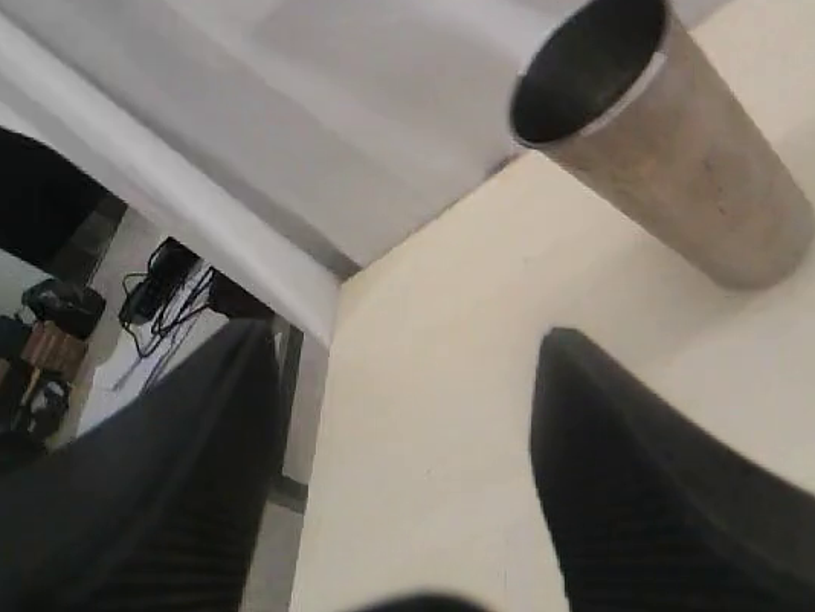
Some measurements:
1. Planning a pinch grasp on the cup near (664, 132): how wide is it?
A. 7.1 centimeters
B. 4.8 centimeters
A.
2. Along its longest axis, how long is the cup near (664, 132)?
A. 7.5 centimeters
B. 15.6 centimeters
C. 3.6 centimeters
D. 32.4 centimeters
B.
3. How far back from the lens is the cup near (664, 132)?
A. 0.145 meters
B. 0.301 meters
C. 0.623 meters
B.
